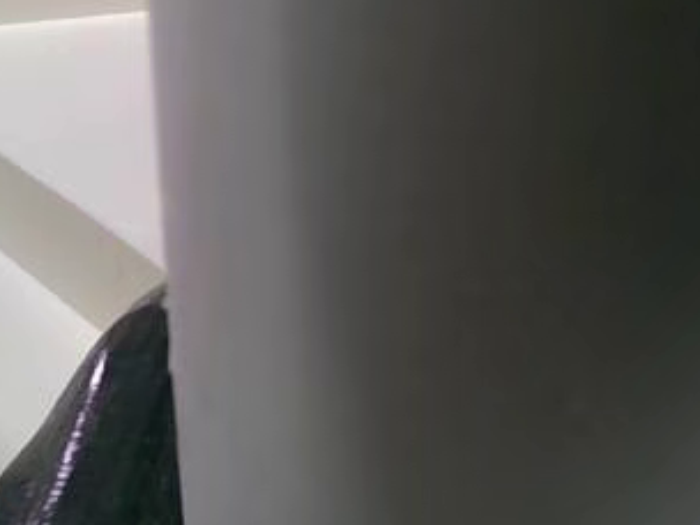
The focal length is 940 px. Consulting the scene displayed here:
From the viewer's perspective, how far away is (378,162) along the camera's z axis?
0.173 feet

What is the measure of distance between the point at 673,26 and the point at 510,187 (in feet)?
0.039

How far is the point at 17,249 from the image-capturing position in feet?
0.530

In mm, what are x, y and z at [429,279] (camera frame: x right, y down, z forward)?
(5, 1, 55)

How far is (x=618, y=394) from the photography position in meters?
0.056

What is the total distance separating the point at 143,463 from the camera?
2.52 inches

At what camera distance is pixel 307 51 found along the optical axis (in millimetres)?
53

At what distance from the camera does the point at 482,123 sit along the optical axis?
0.050 metres

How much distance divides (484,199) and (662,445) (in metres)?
0.020

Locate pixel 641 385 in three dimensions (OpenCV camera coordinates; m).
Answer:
(0.017, 0.007, 0.056)

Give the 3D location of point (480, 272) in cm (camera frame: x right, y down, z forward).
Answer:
(0.7, 0.1, 5.3)

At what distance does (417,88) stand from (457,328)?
0.014 metres

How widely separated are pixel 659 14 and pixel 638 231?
12 millimetres

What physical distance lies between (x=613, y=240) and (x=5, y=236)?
0.443 ft

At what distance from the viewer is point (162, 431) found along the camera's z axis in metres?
0.066

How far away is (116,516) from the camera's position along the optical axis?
0.201ft

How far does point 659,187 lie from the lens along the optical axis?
4.9 centimetres
